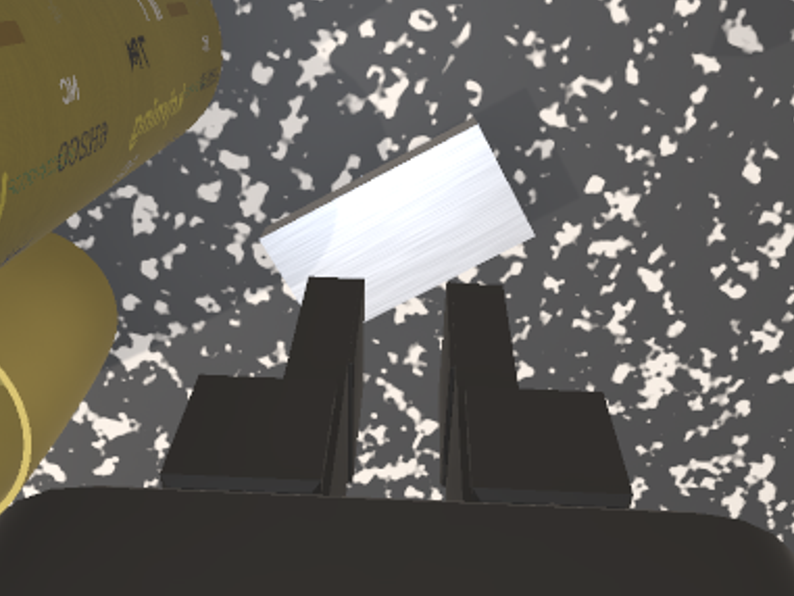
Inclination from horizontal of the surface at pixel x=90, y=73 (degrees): 90
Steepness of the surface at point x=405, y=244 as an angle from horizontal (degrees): 0
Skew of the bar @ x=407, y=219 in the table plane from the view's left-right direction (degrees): 28
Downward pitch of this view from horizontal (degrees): 67
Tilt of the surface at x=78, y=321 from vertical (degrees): 2
